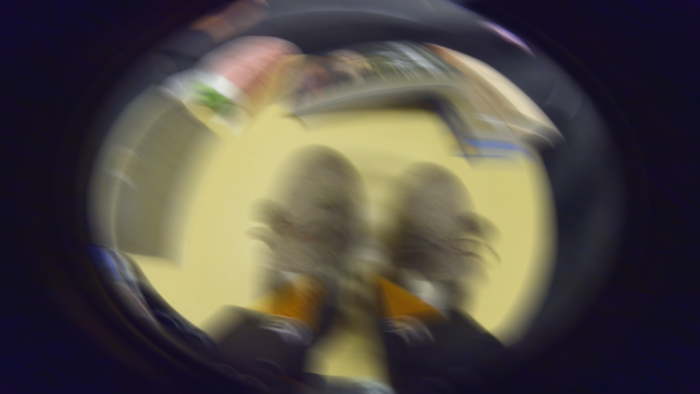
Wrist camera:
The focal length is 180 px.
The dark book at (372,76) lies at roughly 7.0in from the camera.
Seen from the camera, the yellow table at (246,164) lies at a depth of 8.8in.
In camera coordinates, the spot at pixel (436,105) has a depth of 10.1in.
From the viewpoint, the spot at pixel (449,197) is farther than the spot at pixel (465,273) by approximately 1.5in.
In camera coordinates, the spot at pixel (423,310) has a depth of 3.0in.
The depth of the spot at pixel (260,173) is 8.6in.
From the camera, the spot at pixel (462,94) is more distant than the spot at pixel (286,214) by 1.7in.
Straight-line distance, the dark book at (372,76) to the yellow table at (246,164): 9.1in.
